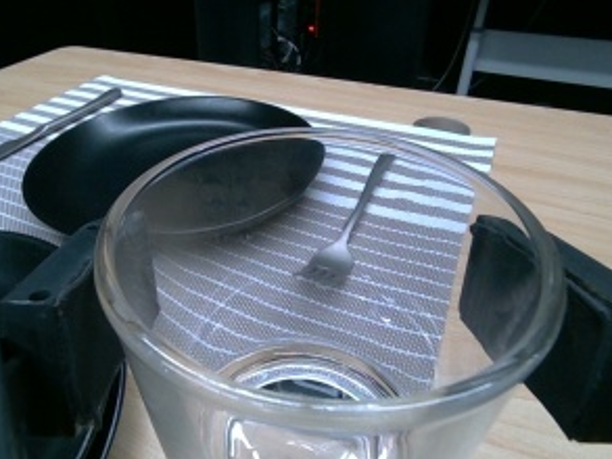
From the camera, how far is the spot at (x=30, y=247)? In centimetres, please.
About 22.2cm from the camera.

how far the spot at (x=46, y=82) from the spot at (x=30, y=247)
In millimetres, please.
The distance is about 386mm.

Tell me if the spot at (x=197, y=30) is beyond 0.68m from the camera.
Yes

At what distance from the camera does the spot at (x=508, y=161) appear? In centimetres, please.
36.9cm, roughly.

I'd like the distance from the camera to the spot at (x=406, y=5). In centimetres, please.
Roughly 150.5cm.

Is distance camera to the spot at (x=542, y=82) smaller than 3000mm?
Yes

